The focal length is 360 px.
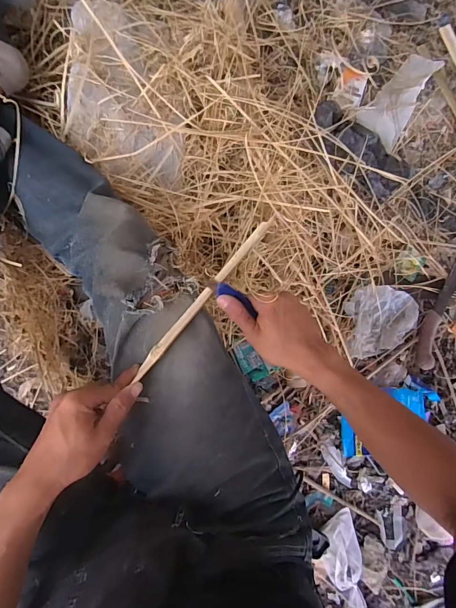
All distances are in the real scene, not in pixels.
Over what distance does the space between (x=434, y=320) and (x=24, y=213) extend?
0.823 metres

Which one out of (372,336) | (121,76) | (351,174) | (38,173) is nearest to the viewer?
(38,173)

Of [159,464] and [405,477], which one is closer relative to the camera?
[405,477]

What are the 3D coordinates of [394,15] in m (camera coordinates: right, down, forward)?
(0.420, -0.722, 0.858)

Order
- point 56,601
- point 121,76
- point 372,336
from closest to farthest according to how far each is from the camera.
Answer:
point 56,601, point 121,76, point 372,336

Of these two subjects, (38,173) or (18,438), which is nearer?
(18,438)

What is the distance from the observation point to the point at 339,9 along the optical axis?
803mm

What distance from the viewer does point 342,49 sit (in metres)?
0.811

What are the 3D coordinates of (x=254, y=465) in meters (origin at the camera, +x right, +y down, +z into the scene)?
(0.038, 0.210, 0.463)

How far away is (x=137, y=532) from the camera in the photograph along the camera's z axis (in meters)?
0.376

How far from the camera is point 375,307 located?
75.6 cm

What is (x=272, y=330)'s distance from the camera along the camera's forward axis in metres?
0.423

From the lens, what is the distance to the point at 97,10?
597mm

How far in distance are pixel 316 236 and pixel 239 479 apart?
1.501 ft

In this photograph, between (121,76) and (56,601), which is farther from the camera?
(121,76)

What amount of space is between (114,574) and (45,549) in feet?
0.370

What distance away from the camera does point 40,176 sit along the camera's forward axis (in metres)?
0.535

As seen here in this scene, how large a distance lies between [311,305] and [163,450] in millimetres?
406

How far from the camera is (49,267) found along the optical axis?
61.9 centimetres

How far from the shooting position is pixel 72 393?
38.8 centimetres

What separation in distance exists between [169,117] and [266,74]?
10.80 inches

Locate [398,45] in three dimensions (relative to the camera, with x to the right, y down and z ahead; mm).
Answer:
(415, -624, 826)

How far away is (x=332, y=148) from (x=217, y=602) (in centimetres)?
72.8
